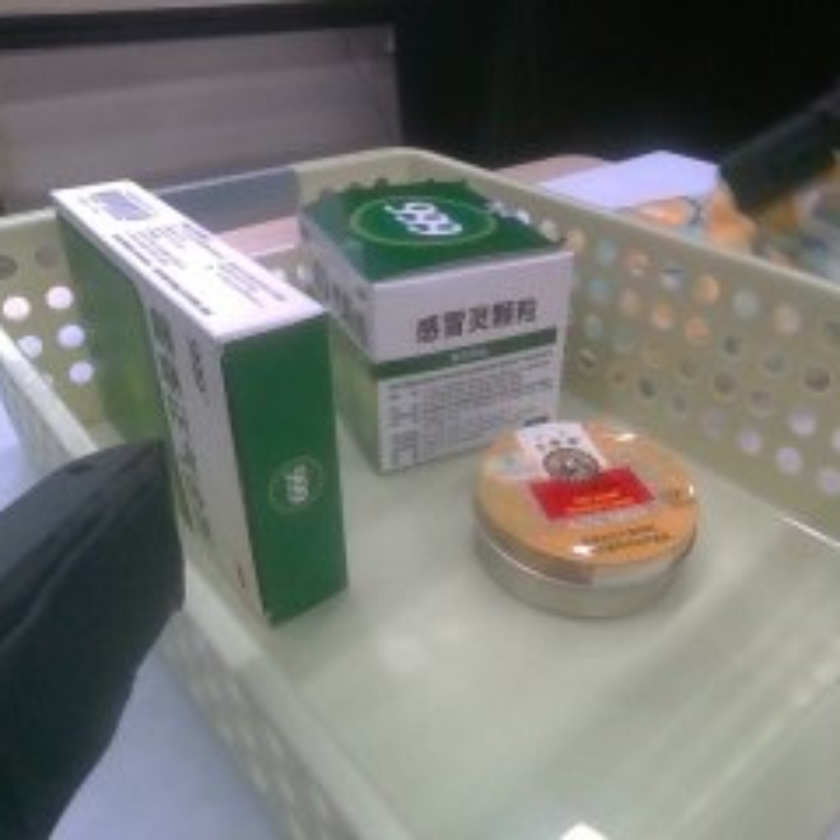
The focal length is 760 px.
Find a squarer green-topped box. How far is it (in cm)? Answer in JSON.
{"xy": [439, 274], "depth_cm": 24.8}
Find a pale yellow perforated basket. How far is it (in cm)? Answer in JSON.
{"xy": [435, 712], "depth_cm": 19.8}
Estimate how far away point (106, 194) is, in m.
0.255
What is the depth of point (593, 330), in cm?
30.9
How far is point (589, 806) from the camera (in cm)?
17.8
